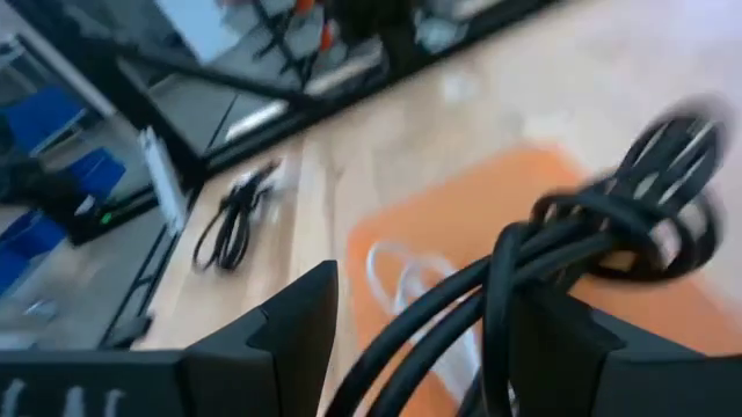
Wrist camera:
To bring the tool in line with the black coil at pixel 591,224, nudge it right.
